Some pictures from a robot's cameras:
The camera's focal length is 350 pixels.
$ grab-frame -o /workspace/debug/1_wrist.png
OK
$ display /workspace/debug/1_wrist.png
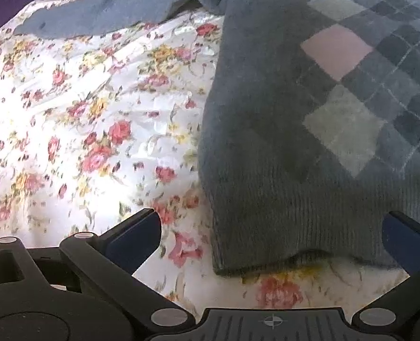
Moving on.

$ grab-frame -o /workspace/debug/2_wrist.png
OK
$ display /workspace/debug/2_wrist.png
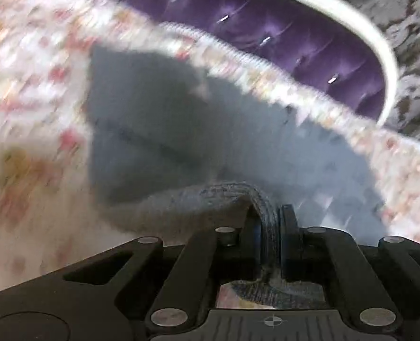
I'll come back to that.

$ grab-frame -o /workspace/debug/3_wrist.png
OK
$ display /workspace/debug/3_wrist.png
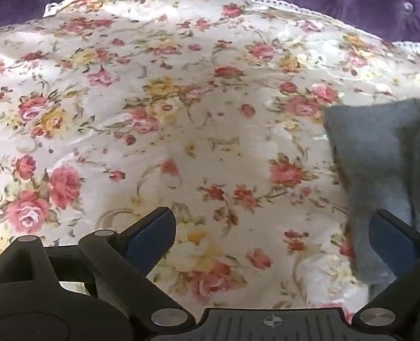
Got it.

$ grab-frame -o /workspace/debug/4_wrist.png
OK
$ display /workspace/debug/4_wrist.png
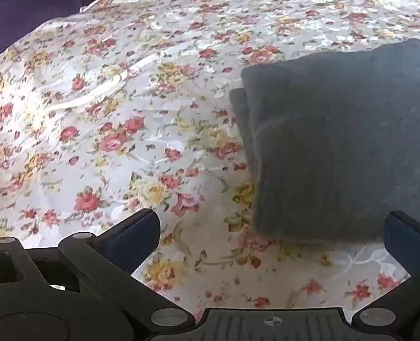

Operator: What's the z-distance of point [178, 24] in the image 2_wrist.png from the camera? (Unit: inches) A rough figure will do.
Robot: 24 inches from the camera.
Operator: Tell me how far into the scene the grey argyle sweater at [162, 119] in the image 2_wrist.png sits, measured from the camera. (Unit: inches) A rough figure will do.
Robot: Looks like 15 inches.
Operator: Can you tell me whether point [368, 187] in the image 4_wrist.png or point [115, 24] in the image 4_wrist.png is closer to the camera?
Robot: Point [368, 187] in the image 4_wrist.png is nearer.
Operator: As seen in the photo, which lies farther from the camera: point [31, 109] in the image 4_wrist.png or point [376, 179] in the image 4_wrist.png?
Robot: Point [31, 109] in the image 4_wrist.png is further away.
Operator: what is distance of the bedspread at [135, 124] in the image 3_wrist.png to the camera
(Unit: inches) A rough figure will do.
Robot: The bedspread at [135, 124] in the image 3_wrist.png sits about 9 inches away.
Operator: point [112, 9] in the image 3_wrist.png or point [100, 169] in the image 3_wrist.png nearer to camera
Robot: Point [100, 169] in the image 3_wrist.png is in front.
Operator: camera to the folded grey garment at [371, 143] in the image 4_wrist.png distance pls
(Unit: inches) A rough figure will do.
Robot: Estimated at 9 inches.
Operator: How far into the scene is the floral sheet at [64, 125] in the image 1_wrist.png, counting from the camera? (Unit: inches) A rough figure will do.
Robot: 12 inches.
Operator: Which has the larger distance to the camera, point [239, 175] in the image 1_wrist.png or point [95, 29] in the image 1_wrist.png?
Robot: Probably point [95, 29] in the image 1_wrist.png.
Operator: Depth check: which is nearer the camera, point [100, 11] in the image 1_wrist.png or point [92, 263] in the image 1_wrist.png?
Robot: Point [92, 263] in the image 1_wrist.png is closer to the camera.
